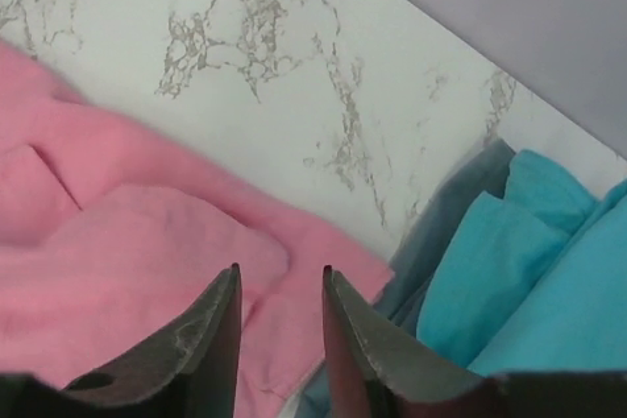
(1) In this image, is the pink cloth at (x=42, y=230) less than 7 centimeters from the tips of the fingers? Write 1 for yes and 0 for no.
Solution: 0
